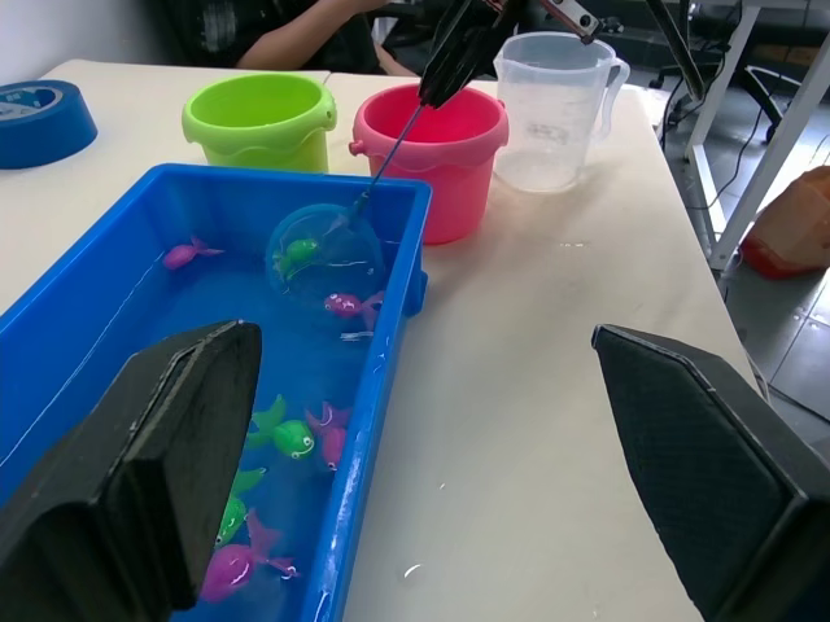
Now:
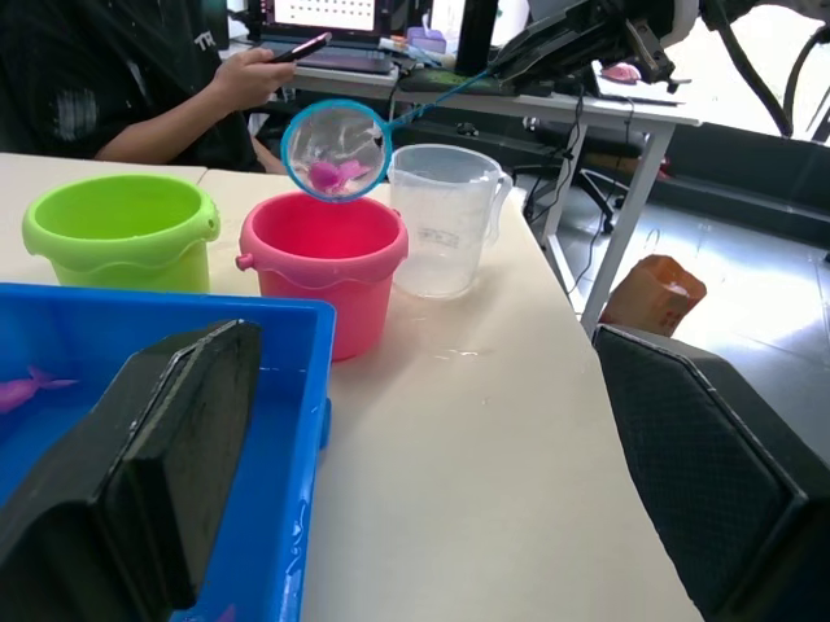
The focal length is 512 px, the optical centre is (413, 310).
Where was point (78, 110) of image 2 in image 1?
[220, 23]
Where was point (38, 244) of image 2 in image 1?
[193, 132]
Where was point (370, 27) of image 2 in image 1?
out of view
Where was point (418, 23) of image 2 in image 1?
out of view
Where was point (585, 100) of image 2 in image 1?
out of view
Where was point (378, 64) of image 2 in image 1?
out of view
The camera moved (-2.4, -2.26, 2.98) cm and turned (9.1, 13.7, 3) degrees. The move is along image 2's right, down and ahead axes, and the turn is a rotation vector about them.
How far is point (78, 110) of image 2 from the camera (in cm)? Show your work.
Same point in image 1: (220, 23)
Lens distortion: small
Without the rotation = (220, 23) rotated by (-9.1, -13.7, -3) degrees = (71, 107)
Shift in x = 71 − 78 = -7 px, too small to triangulate
Depth ≈ 81.0 cm
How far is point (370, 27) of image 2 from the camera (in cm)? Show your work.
Same point in image 1: out of view, so can't triangulate
Depth ≈ 125.1 cm
